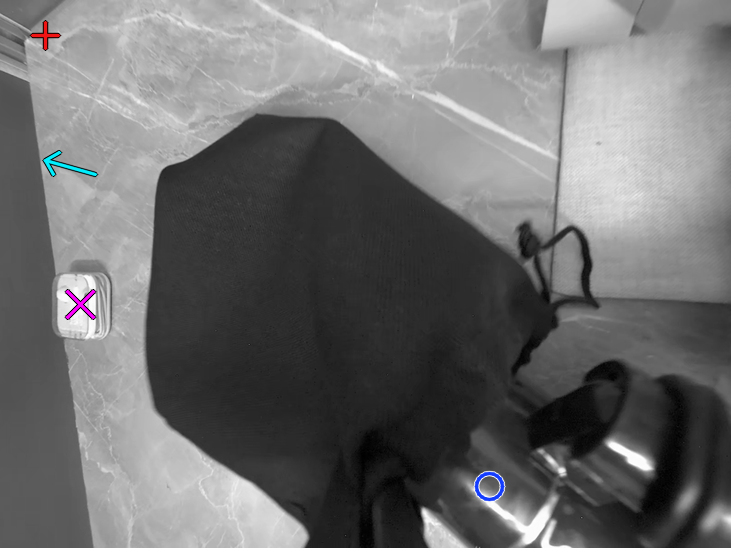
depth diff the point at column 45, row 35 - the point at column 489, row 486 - 0.225 m
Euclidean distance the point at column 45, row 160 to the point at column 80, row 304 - 0.166 m
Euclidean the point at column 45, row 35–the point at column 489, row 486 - 0.545 m
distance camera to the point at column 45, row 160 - 0.332 m
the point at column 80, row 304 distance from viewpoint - 0.293 m
